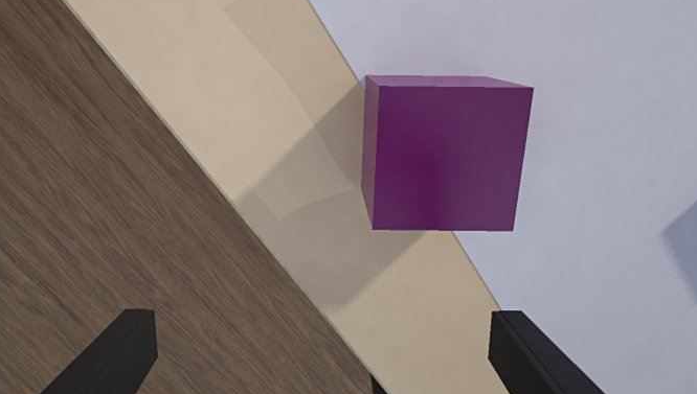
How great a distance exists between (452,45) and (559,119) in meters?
0.05

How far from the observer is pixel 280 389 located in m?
1.00

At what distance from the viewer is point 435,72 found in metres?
0.19

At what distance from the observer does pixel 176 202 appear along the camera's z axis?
86.7 cm

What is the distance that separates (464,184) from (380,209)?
26mm

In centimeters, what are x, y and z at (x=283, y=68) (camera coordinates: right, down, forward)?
(-2.4, -4.7, 18.3)

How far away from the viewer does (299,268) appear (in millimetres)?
208

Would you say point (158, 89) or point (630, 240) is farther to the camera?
point (630, 240)

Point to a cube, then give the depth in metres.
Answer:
(443, 152), 0.150 metres

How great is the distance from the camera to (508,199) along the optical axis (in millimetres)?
156

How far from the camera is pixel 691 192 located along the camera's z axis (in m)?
0.21

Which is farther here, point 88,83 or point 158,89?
point 88,83

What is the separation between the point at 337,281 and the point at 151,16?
12.5 cm

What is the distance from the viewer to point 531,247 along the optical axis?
21.0 centimetres

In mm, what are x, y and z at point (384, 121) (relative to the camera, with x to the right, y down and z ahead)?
(10, -22, 146)

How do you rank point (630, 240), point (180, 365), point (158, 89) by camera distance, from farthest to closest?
1. point (180, 365)
2. point (630, 240)
3. point (158, 89)

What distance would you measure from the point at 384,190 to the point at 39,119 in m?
0.85

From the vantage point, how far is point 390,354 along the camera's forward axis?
0.22m
